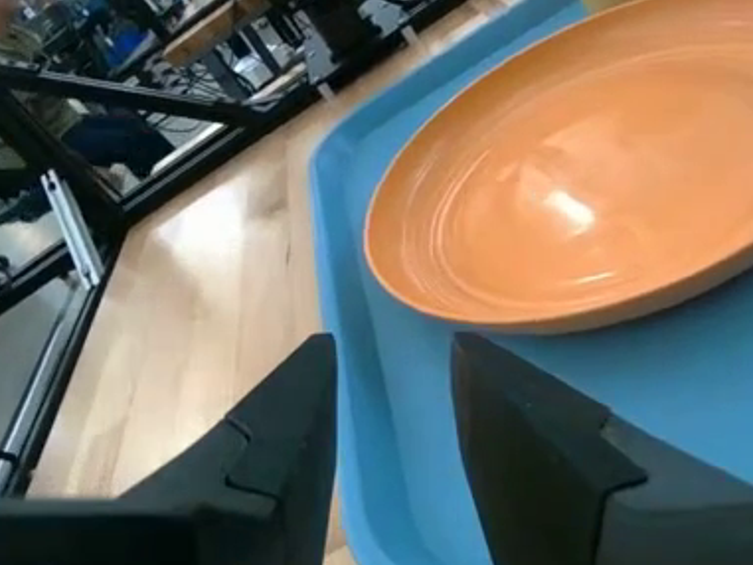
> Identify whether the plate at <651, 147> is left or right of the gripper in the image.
Right
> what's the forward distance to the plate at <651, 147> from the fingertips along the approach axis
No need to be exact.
24 cm
